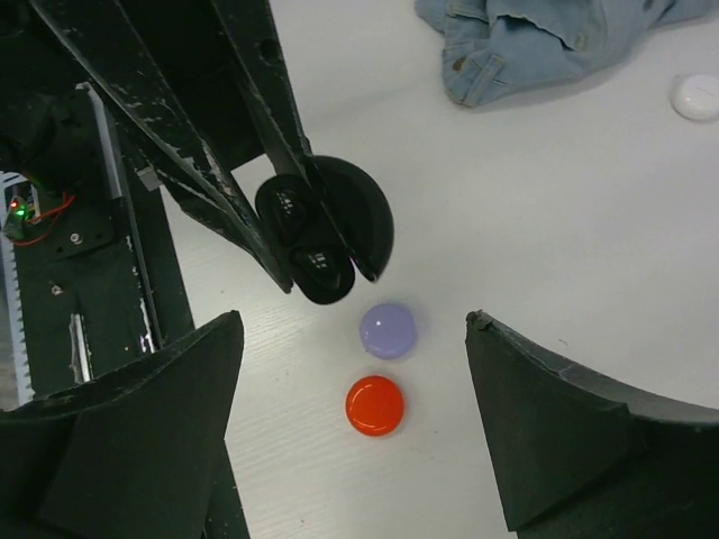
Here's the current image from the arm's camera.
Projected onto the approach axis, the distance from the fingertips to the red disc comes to 0.063 m.
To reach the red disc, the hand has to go right.
